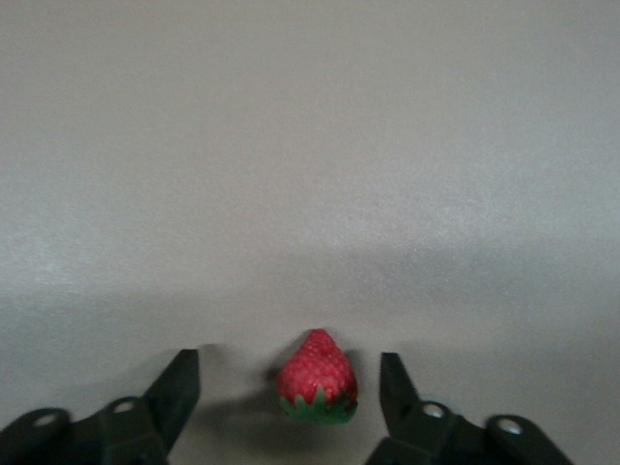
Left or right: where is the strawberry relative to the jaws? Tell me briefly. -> In this image, the strawberry sits on the gripper's right.
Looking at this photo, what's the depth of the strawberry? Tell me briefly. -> In this image, the depth of the strawberry is roughly 5.4in.
